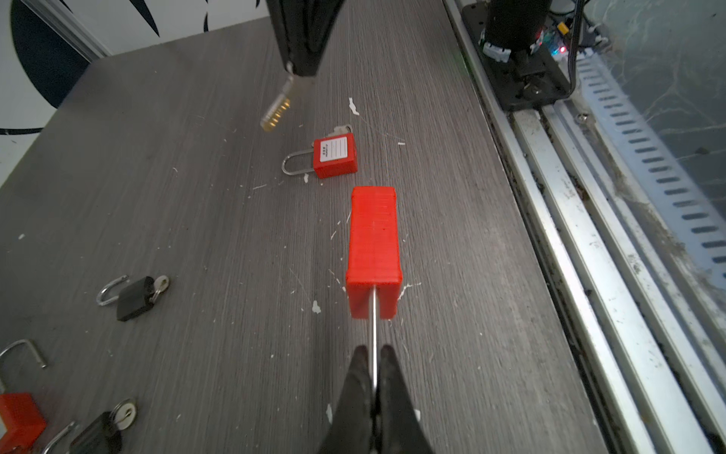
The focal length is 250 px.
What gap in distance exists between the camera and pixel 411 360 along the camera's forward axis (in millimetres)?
194

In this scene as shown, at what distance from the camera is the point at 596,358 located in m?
0.18

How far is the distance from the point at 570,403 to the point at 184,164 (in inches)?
18.01

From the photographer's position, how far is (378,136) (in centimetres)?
30.1

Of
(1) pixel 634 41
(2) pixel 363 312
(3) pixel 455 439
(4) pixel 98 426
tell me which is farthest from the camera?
(1) pixel 634 41

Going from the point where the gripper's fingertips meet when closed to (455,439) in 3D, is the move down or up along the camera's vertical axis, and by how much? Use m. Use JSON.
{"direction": "down", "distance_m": 0.089}

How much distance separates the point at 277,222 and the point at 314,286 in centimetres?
8.2

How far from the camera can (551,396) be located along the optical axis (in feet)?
0.56

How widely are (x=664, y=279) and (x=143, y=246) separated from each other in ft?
1.59

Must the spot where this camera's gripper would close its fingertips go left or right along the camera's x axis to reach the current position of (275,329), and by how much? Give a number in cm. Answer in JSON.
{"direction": "left", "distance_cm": 8.4}

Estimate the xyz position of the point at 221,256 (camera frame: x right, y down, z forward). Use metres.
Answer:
(-0.157, 0.039, 0.264)

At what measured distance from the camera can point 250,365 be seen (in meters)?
0.21

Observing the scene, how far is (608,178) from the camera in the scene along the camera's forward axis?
0.743 ft

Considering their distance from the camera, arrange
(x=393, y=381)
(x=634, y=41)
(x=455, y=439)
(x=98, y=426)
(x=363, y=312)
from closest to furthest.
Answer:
(x=393, y=381)
(x=363, y=312)
(x=455, y=439)
(x=98, y=426)
(x=634, y=41)

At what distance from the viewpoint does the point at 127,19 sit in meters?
0.53

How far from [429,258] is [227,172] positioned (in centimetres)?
26.5

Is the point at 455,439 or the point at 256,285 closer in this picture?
the point at 455,439

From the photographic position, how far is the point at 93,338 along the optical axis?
0.812 feet

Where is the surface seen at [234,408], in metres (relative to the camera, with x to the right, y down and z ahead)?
(-0.109, 0.142, 0.200)

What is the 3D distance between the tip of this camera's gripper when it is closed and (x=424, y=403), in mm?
120

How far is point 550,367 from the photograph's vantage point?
0.18 meters

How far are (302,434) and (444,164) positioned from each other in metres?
0.25

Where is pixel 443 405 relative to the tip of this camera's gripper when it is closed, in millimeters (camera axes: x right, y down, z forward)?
(51, 74, 85)

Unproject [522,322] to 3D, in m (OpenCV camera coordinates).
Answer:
(0.115, 0.076, 0.194)

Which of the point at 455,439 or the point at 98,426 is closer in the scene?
the point at 455,439

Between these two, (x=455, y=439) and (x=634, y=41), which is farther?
(x=634, y=41)

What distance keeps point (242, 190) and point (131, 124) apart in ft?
0.90
